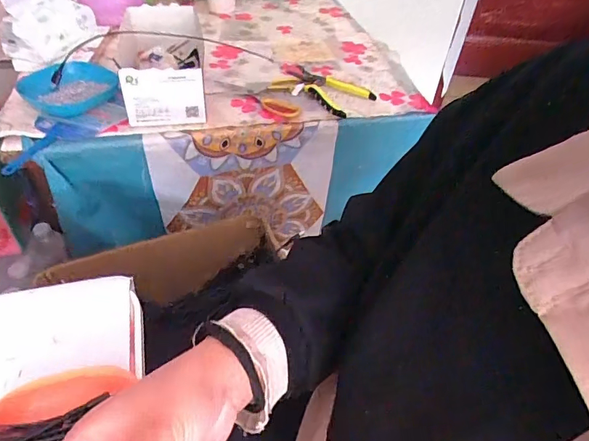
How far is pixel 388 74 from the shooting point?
862mm

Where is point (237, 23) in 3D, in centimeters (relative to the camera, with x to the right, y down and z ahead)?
(-12.8, -44.3, 98.8)

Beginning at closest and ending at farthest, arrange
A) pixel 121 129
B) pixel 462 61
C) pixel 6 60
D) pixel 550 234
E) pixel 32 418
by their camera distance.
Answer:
1. pixel 550 234
2. pixel 32 418
3. pixel 121 129
4. pixel 6 60
5. pixel 462 61

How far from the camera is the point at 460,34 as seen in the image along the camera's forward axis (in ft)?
5.29

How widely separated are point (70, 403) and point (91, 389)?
2.0 cm

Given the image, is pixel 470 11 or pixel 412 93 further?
pixel 470 11

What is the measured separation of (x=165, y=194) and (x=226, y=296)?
0.22 metres

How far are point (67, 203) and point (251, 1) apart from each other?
0.72 metres

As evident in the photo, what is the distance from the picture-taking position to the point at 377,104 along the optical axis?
0.80 meters

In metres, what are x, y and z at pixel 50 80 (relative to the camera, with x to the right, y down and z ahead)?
(-0.407, -0.234, 0.731)

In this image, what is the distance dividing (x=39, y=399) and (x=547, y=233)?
1.368 ft

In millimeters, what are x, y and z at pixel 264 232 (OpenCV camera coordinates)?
(-59, 24, 875)

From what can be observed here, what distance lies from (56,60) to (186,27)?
0.24 meters

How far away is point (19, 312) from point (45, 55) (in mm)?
490

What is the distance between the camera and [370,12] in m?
1.30

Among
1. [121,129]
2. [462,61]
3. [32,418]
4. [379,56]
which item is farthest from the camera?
[462,61]

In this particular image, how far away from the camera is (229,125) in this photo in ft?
2.37

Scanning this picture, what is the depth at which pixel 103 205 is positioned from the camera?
0.73m

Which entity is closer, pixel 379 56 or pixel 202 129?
pixel 202 129

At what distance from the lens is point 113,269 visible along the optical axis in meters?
0.83

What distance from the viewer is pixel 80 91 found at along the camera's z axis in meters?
0.73

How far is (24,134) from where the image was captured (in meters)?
0.64
